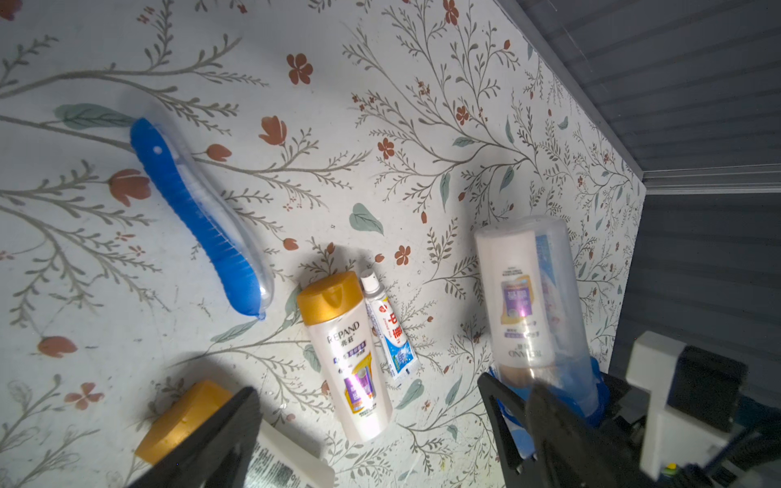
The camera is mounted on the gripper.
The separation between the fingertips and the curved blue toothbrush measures 5 inches.
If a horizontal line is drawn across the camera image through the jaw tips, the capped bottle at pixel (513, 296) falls above it.
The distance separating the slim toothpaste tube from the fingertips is 5 inches.
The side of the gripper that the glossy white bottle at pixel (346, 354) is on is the left.
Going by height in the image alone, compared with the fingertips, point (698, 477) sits lower.
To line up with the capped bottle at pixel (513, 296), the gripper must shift right.
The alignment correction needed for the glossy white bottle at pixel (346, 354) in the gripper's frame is 1 inch left and 2 inches down.
